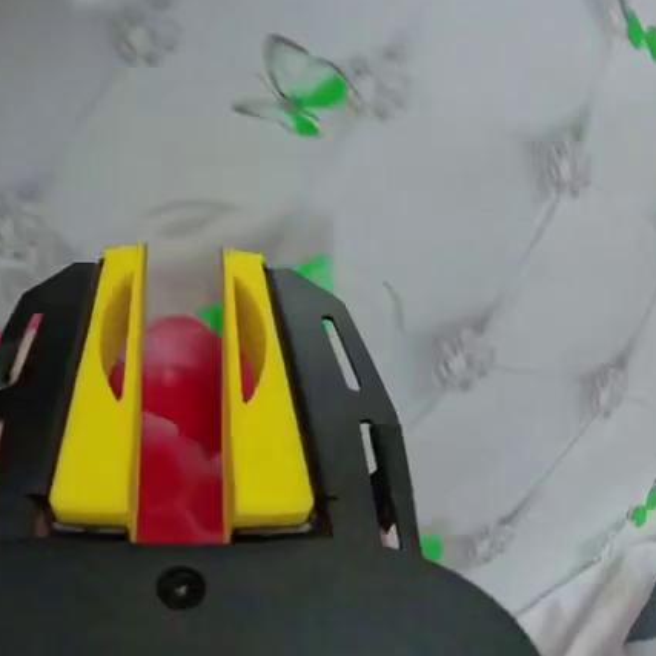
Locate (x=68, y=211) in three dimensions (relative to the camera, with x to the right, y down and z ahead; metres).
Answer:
(-0.131, -0.058, 0.186)

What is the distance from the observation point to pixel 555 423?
27.6cm

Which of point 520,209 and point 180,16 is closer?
point 180,16

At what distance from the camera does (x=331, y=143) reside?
20.7 centimetres

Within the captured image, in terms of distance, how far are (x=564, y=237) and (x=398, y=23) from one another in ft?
0.509

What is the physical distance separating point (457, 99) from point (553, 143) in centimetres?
6.9

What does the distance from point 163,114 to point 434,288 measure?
0.553ft

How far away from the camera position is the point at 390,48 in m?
0.203

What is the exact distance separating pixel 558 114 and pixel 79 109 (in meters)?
0.278

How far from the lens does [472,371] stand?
251mm

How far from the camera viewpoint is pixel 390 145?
0.700 feet

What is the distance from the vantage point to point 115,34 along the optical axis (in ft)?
0.560

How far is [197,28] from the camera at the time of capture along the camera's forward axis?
0.180 meters

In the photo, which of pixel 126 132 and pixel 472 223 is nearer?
pixel 126 132

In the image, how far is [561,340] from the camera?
261 mm

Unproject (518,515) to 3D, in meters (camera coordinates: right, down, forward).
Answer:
(0.141, 0.133, 0.290)

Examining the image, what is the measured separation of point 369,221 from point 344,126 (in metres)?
0.050

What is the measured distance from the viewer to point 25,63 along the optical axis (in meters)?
0.162

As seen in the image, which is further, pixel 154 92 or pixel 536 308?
pixel 536 308

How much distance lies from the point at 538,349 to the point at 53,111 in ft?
1.019

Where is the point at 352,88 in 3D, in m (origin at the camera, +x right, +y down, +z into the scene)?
(0.019, -0.121, 0.203)
